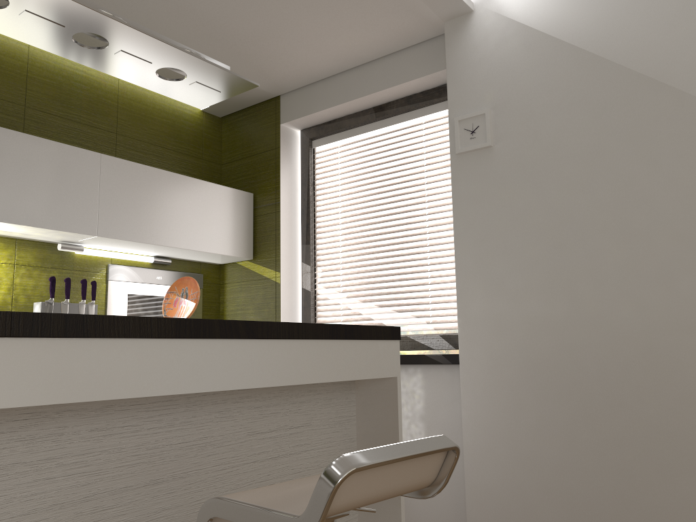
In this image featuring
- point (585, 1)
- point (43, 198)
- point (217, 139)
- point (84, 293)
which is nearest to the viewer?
point (585, 1)

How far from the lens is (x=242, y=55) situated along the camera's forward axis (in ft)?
10.9

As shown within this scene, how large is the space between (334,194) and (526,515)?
10358mm

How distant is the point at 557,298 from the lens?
2.54m

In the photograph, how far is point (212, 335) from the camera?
1.65m

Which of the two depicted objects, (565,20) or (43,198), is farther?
(43,198)

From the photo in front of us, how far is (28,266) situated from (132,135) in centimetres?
101

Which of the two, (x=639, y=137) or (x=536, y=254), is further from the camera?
(x=536, y=254)

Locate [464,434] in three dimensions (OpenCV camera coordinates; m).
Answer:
(0.53, 0.79, 2.73)

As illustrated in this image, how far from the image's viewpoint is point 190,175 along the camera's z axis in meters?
3.94

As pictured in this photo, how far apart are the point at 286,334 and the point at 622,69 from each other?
1.77 m

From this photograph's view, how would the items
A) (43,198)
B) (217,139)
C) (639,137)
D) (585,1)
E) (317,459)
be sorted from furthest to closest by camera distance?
1. (217,139)
2. (43,198)
3. (585,1)
4. (639,137)
5. (317,459)

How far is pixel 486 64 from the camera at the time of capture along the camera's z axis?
2857 mm

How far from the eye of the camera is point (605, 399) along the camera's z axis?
2.38 metres

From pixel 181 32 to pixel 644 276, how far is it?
2.46 m

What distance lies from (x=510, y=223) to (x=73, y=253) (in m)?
2.28

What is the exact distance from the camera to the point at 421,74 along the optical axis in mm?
3217

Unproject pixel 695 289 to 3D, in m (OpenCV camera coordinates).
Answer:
(1.29, 0.10, 2.23)

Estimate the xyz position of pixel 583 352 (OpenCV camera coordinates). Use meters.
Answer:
(0.96, 0.37, 2.45)

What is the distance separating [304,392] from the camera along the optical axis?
2.22m

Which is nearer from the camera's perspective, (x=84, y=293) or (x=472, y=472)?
(x=472, y=472)

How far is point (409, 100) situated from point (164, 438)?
7.84 feet

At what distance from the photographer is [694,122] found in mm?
2289
